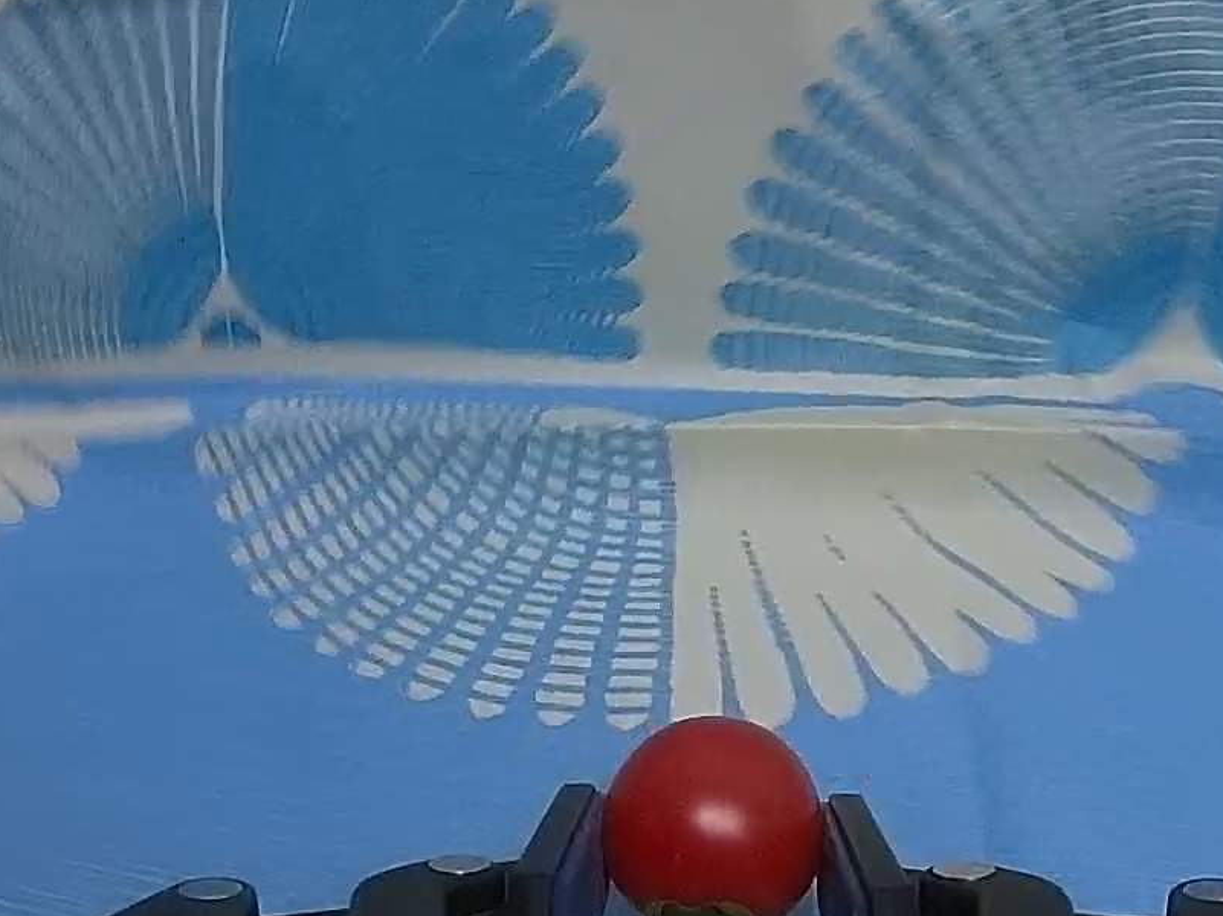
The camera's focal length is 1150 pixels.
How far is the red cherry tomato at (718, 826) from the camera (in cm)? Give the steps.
Physical size ≈ 2.8 cm
Endpoints: (635, 910), (793, 751)
Apparent size = √((793 - 635)² + (910 - 751)²) = 224 px
Distance from the camera = focal length · physical size / apparent size = 1150 · 2.8 / 224 = 14.4 cm
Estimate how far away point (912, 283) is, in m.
0.321
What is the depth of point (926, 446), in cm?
29.9
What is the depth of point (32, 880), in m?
0.186
